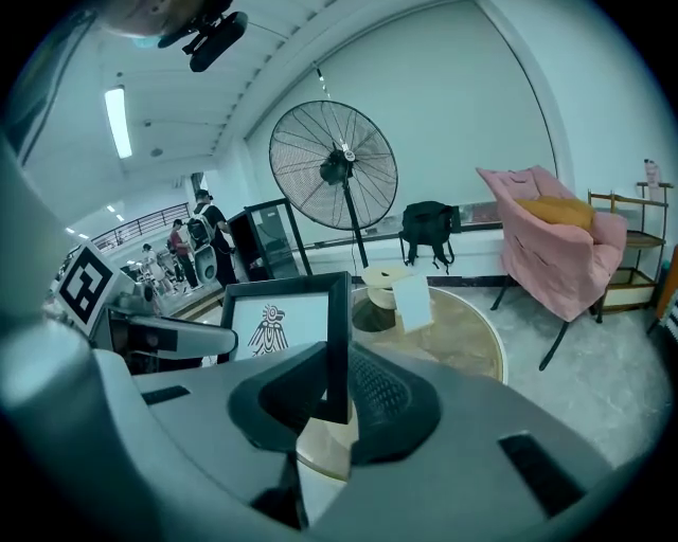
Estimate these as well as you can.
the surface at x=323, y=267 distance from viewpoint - 1959 millimeters.
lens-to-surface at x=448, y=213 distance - 1005 millimeters.
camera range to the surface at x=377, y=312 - 499 millimeters.
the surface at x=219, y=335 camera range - 128 millimeters.
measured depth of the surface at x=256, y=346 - 137 millimeters.
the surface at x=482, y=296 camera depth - 919 millimeters.
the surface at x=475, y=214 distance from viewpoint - 1070 millimeters.
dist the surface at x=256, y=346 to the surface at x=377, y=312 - 422 millimeters.
